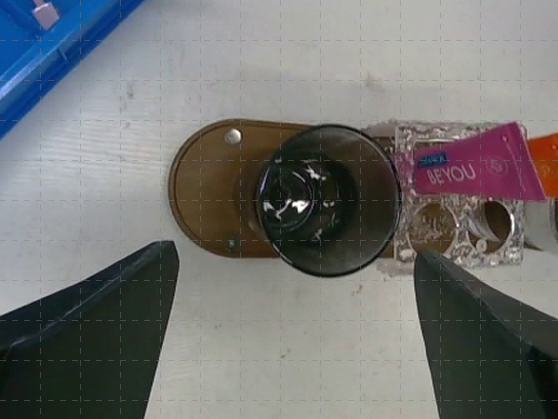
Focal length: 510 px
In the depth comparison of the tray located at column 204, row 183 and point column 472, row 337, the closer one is point column 472, row 337.
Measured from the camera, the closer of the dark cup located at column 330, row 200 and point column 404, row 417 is the dark cup located at column 330, row 200.
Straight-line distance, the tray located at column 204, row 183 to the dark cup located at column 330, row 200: 9.2 cm.
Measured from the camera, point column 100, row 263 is 36.7 cm away.
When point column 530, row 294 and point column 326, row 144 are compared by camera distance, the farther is point column 530, row 294.
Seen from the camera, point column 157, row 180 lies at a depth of 37.5 cm.
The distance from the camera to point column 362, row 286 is 42.5 cm.
